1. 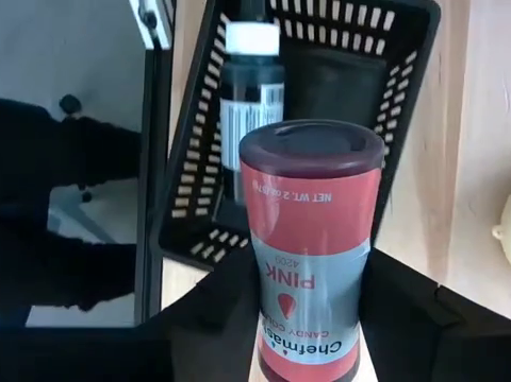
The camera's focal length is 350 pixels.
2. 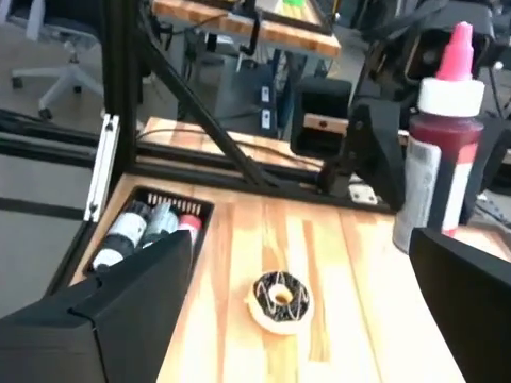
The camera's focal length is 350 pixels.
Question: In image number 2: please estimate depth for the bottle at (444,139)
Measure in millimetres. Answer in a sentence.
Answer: It's 158 millimetres away.

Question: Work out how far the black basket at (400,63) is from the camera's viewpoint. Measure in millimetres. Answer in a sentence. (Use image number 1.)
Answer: It's roughly 185 millimetres from the lens.

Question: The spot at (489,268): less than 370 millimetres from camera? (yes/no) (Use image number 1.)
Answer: Yes

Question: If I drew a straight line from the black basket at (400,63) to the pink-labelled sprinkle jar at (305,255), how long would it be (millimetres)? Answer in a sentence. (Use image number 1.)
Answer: That's roughly 153 millimetres.

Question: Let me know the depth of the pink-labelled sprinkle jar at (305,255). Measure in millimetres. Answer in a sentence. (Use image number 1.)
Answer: That's 77 millimetres.

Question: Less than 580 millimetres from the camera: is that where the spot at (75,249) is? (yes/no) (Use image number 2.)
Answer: Yes

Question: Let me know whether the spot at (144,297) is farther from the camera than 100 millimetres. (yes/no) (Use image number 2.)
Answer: No

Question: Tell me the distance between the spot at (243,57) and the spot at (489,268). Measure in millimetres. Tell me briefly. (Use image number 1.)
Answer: About 185 millimetres apart.

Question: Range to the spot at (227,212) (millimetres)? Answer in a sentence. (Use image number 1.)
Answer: That's 230 millimetres.

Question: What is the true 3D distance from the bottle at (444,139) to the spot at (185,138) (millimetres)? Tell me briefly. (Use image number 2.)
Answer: Around 564 millimetres.

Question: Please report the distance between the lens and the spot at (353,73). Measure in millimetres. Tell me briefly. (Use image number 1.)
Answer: Around 211 millimetres.

